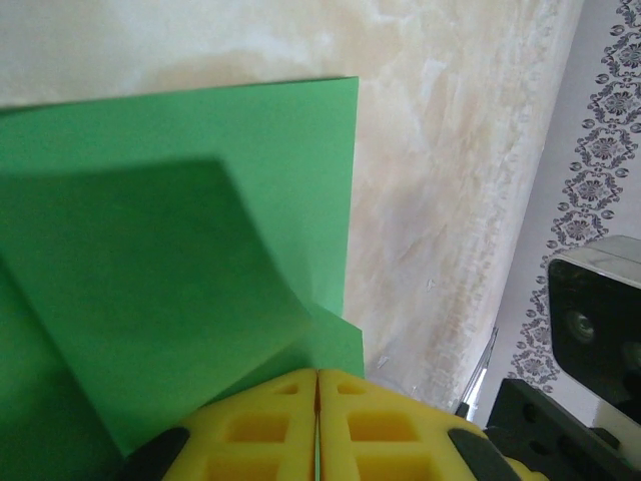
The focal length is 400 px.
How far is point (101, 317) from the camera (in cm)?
4.9
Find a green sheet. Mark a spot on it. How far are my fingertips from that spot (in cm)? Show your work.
Where the fingertips would meet: at (317, 387), depth ≈ 9.4 cm
Green sheet: at (98, 175), depth ≈ 4.5 cm
Ahead = object depth - fingertip depth = 4.5 - 9.4 = -4.9 cm
Right of the fingertips ≈ -2.5 cm
Down from the fingertips ≈ -4.2 cm
Straight-line distance = √(ahead² + right² + down²) = √((-4.9)² + (-2.5)² + (-4.2)²) = 6.9 cm
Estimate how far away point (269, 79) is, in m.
0.07
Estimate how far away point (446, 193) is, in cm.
17.5
